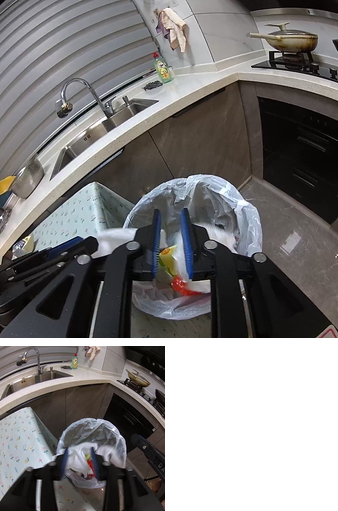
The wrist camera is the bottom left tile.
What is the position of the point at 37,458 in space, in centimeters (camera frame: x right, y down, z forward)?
(-13.6, 9.1, 19.4)

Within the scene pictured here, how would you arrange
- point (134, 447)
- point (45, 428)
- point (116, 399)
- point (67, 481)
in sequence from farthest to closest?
point (134, 447) → point (116, 399) → point (45, 428) → point (67, 481)

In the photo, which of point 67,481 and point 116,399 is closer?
point 67,481

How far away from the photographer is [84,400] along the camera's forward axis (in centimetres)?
68.1

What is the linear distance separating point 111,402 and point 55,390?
64.8cm

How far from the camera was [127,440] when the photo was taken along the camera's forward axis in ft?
2.817

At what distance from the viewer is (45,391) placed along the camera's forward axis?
36.6 centimetres

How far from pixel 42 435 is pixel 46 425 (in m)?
0.358

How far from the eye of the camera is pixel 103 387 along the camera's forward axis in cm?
70.7

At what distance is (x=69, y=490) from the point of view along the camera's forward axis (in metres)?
0.157

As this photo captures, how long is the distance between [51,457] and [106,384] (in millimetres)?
815

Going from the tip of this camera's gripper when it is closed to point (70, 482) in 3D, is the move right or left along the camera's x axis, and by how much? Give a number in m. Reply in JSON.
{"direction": "left", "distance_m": 0.027}

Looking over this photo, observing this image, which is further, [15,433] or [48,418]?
[48,418]

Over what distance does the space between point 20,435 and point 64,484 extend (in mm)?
229

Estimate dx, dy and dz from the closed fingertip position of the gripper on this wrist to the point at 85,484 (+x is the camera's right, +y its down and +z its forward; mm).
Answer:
(15, 124, 51)

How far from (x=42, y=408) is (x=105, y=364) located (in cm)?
79.9

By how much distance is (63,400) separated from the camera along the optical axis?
0.519 m

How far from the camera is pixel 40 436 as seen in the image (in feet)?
0.799

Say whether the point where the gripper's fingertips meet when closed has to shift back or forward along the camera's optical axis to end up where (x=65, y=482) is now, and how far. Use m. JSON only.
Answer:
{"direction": "forward", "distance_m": 0.041}

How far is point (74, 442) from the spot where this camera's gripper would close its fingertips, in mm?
279

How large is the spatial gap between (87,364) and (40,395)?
0.801m

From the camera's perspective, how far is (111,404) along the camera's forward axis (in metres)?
0.836

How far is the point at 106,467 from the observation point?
0.246 feet

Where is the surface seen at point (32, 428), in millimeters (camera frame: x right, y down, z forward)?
(-191, 0, 255)

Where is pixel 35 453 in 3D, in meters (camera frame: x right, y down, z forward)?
(-0.146, 0.079, 0.202)

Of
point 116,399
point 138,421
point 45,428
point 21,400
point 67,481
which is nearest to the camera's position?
point 67,481
